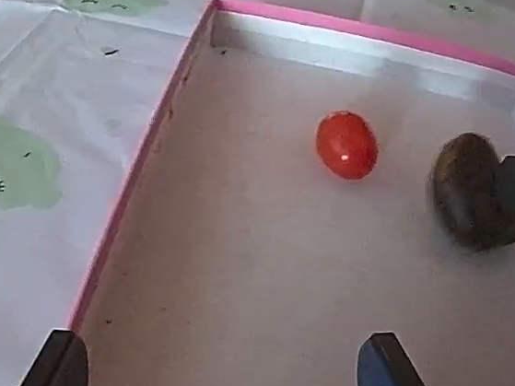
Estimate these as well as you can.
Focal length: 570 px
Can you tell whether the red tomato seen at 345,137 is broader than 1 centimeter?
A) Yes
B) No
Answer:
A
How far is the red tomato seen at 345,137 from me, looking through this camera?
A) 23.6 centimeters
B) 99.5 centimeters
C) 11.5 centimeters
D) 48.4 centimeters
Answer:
A
